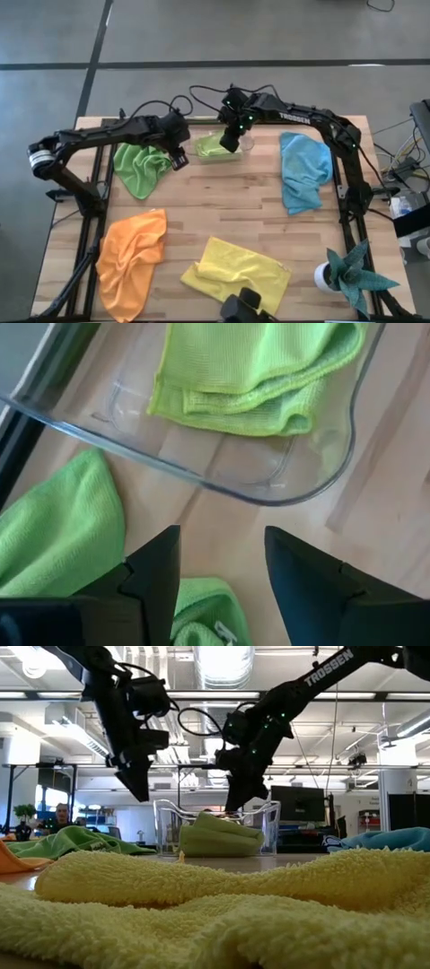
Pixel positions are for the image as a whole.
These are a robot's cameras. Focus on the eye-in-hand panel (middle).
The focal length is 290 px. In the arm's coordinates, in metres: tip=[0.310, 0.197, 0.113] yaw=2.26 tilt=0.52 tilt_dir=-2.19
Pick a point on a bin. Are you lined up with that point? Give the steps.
Bin: at (177, 466)
Spot straight below the gripper: (233, 534)
Gap right in the image ≈ -0.041 m
Gap up in the image ≈ 0.052 m
Image right, in the arm's axes = (cos(yaw), sin(yaw)) = (cos(2.26), sin(2.26)) = (-0.636, 0.772)
Image up, in the arm's axes = (-sin(yaw), cos(yaw)) = (-0.772, -0.636)
Move = gap right × image right + gap up × image up = -0.041 × (-0.636, 0.772) + 0.052 × (-0.772, -0.636) = (-0.014, -0.065) m
New position = tip + move = (0.310, 0.197) + (-0.014, -0.065) = (0.296, 0.132) m
Length of the move = √((-0.014)² + (-0.065)²) = 0.066 m
Lined up (within 0.02 m)? 0.066 ≥ 0.02, so no
